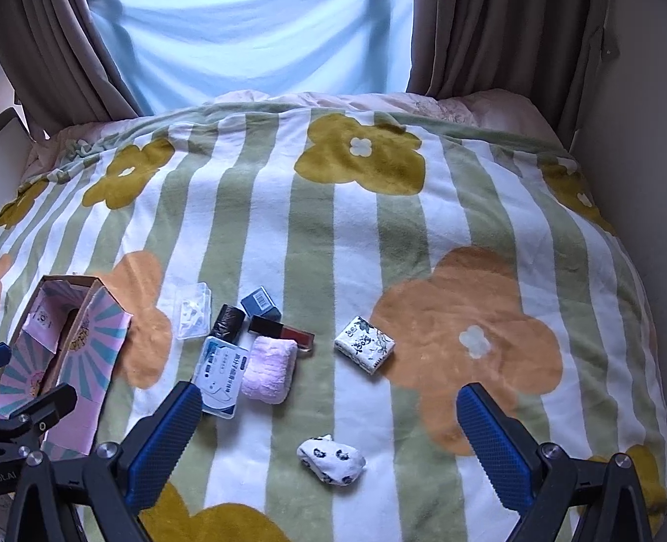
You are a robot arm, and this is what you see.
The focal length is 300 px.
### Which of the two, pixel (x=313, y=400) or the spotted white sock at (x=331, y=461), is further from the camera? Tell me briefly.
Pixel (x=313, y=400) is farther.

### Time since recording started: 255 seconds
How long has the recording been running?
The recording has been running for 255 seconds.

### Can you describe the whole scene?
A bed covered with a striped, flower-patterned blanket stands in front of a window with dark curtains drawn to the sides. Several small items, including little boxes, a fluffy folded cloth and a white bundle with dark spots, lie on the blanket, with an open pink box on the left. Black robot parts with blue pads reach in from the bottom of the view.

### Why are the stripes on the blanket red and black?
The stripes are actually green and white.

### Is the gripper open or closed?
The gripper is open, with its blue-padded jaws wide apart.

